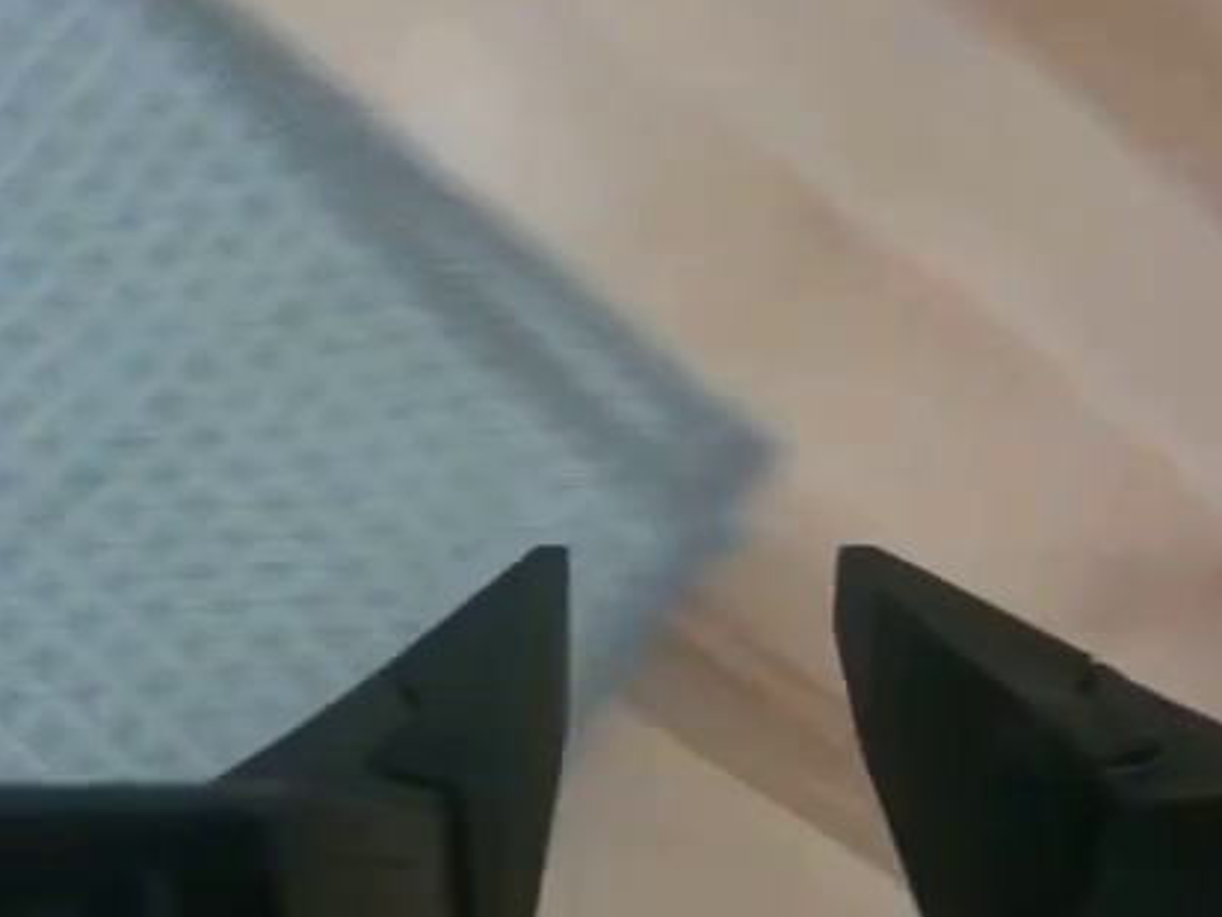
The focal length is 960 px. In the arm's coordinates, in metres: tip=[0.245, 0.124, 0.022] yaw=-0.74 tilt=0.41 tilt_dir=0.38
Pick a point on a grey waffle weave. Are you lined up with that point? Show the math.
Grey waffle weave: at (140, 394)
Spot straight below the gripper: (625, 530)
Gap right in the image ≈ -0.073 m
Gap up in the image ≈ 0.020 m
Image right, in the arm's axes = (cos(yaw), sin(yaw)) = (cos(-0.74), sin(-0.74)) = (0.738, -0.674)
Image up, in the arm's axes = (-sin(yaw), cos(yaw)) = (0.674, 0.738)
Move = gap right · image right + gap up · image up = -0.073 · (0.738, -0.674) + 0.020 · (0.674, 0.738) = (-0.040, 0.064) m
Goal = tip + move = (0.245, 0.124) + (-0.040, 0.064) = (0.205, 0.188) m
Distance to move = √((-0.040)² + 0.064²) = 0.075 m
Lined up (within 0.02 m)? 0.075 ≥ 0.02, so no
